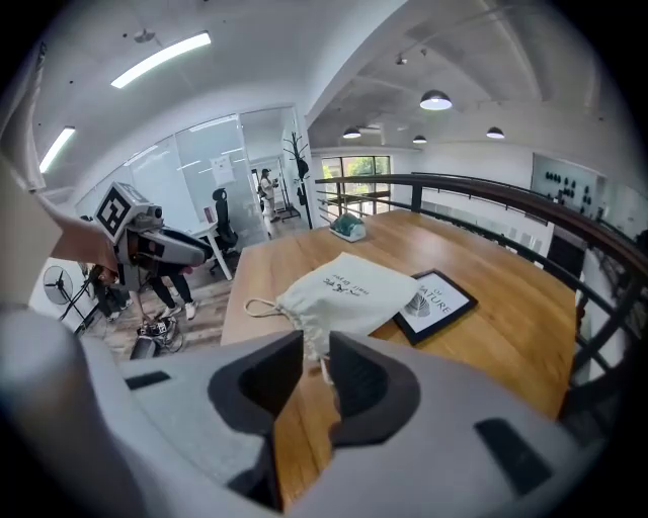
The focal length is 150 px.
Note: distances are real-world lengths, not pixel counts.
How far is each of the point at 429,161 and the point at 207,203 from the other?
24.905 feet

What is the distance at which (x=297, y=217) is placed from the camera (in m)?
4.184

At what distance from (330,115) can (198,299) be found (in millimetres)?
5859

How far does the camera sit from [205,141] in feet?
5.463

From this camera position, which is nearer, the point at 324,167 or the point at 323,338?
the point at 323,338

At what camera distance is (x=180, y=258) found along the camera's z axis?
0.190 m

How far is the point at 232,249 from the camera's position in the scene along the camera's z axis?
2533 mm

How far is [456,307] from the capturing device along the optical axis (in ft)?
0.827

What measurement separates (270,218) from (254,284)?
4374mm

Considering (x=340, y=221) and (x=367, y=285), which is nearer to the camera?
(x=367, y=285)

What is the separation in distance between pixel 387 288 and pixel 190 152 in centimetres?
298.1

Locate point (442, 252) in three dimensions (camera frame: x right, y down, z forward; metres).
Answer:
(0.434, -0.021, 0.439)

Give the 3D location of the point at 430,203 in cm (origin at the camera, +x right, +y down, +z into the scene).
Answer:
(481.4, -229.8, 538.4)

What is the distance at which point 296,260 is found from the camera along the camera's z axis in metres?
0.540

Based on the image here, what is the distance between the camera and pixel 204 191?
1997mm

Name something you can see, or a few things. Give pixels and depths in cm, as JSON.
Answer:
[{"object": "bag", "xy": [345, 288], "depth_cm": 34.7}]

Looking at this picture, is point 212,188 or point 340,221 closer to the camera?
point 340,221

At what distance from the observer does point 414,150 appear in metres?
4.978
